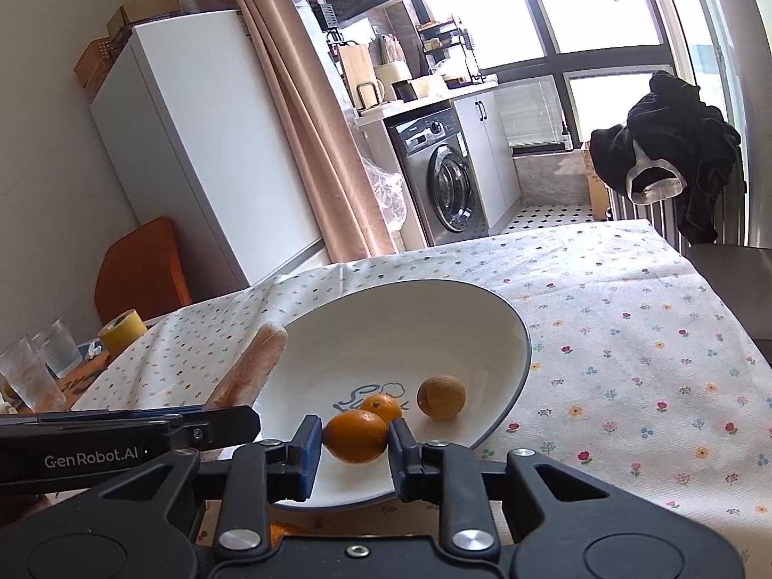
Suppose the brown fruit seen at (441, 398) gets carried past the long fruit seen at (253, 372) to its far side. Would it go right or left across the image?
1: left 2: right
1

To slide the long fruit seen at (253, 372) away from the centre of the photo, which side of it should you push on, right or left?
1: right 2: left
1

First claim: the brown fruit seen at (441, 398) is closer to the camera than the orange seen at (356, 437). Second claim: the orange seen at (356, 437) is closer to the camera than the brown fruit seen at (441, 398). Which should be rejected, the second claim or the first claim?
1: the second claim 2: the first claim
2

